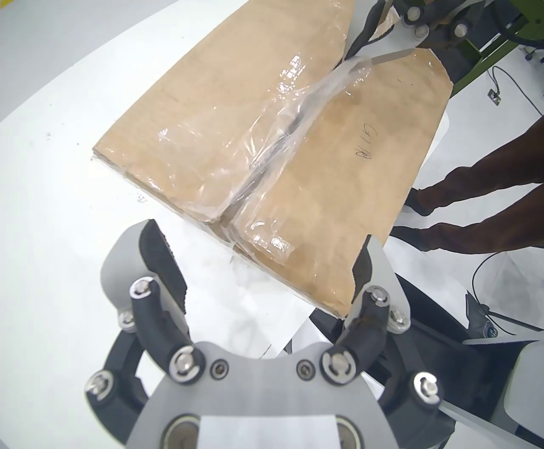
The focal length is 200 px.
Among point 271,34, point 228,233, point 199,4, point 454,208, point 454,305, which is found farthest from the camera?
point 454,208

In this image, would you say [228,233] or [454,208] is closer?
[228,233]

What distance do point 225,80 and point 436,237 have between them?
1040 mm

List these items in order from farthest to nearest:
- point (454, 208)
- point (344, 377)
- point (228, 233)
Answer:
point (454, 208) → point (228, 233) → point (344, 377)

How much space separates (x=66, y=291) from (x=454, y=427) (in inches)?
39.91

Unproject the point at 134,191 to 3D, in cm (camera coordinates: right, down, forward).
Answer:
(-20.2, -5.4, 31.2)

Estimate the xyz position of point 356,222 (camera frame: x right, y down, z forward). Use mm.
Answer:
(77, -3, 170)

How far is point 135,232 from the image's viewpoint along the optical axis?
3.66 inches

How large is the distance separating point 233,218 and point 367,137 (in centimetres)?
14.3

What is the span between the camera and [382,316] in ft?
0.242

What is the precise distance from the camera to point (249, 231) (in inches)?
5.93

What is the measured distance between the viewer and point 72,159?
0.308m

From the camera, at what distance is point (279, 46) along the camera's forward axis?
0.188 m

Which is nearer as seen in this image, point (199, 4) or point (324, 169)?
point (324, 169)

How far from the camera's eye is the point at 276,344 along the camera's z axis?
0.298 metres

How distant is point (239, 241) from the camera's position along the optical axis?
0.497ft

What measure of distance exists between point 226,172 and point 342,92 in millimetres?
135

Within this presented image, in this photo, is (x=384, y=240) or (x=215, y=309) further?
(x=215, y=309)

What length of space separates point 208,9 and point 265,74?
392 millimetres

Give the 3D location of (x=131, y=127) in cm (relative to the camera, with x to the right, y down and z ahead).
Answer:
(-10.7, -7.9, 15.9)

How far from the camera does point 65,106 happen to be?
31.9cm

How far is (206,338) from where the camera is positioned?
287 millimetres

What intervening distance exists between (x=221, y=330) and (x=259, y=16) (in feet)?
1.252
